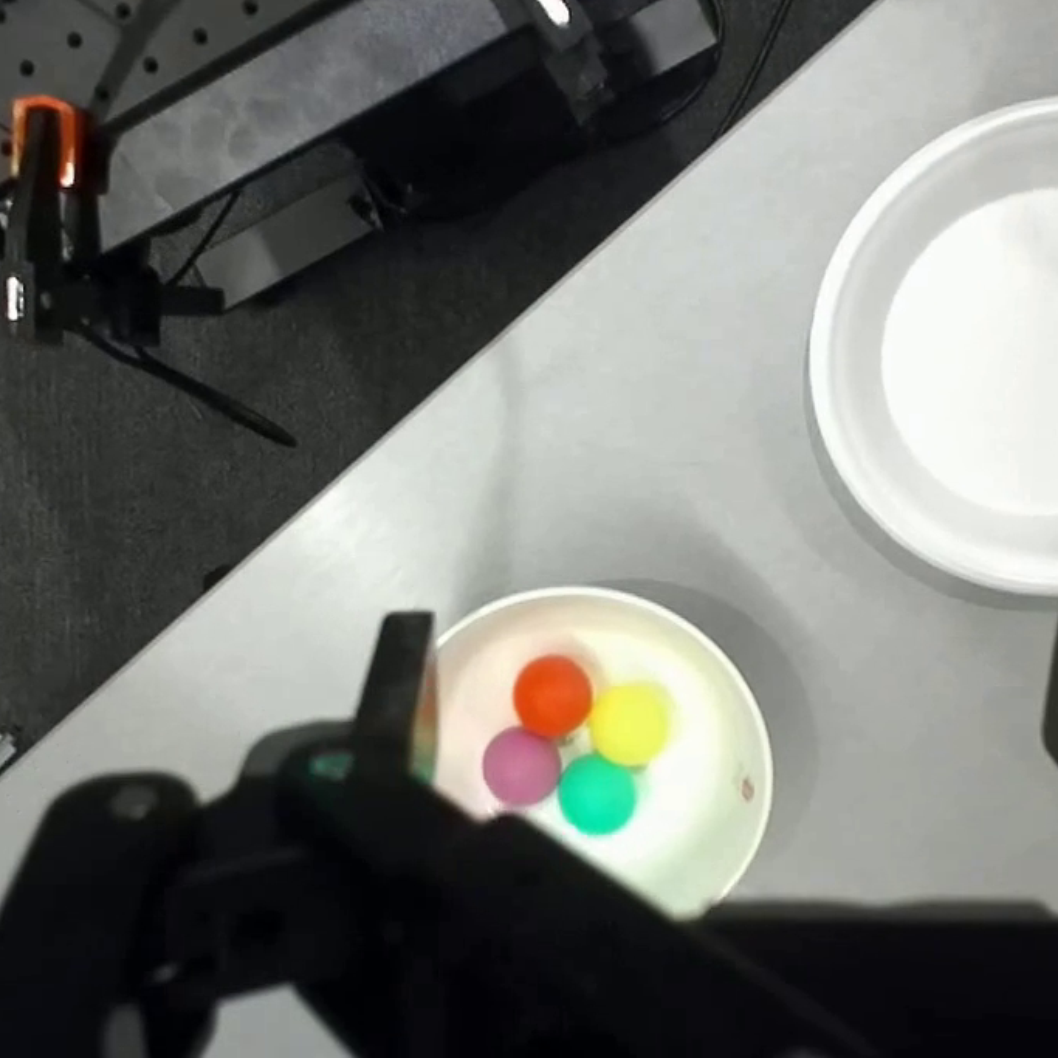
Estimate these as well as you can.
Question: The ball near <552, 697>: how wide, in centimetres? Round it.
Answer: 4

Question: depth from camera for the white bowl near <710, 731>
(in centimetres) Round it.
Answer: 55

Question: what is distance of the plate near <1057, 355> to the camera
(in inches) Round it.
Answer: 21

